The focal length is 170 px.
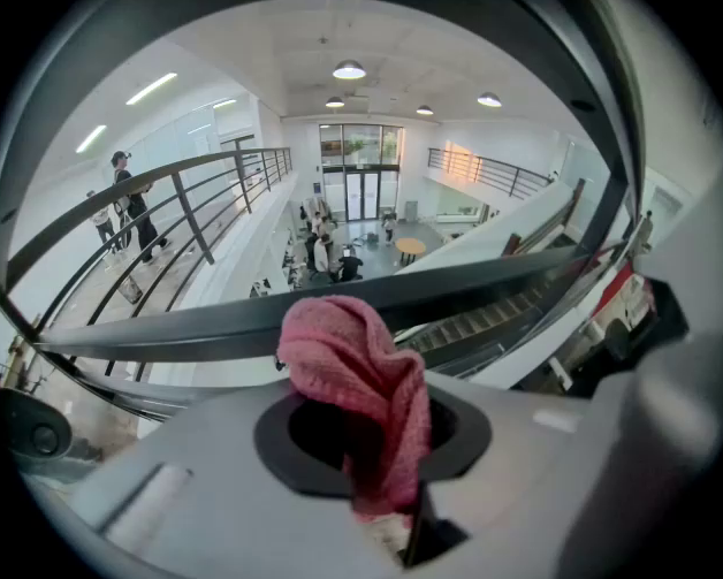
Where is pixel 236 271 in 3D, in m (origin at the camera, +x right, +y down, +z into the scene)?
(-1.055, -0.147, 1.280)

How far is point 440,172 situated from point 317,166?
16.485 ft

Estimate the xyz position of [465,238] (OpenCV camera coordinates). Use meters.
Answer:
(1.404, -0.676, 2.061)

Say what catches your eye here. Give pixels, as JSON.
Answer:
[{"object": "pink cloth", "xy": [364, 390]}]

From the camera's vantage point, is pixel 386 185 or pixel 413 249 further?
pixel 386 185

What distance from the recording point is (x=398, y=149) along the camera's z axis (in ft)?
20.226

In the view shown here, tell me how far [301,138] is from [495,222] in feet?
22.529

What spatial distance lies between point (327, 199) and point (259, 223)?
241.58 inches

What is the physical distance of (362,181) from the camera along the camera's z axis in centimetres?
690.0

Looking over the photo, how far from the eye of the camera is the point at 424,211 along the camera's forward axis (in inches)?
325.04

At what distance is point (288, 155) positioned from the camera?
506.5cm

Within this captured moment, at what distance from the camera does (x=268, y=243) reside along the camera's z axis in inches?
91.70

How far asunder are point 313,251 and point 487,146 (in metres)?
6.262

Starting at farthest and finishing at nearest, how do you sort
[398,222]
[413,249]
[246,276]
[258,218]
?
[398,222] > [413,249] > [258,218] > [246,276]

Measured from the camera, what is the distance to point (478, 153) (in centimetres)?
398.4

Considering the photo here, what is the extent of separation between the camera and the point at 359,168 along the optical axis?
647.5 cm

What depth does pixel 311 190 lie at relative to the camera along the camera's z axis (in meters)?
6.382

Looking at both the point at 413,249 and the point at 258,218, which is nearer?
the point at 258,218
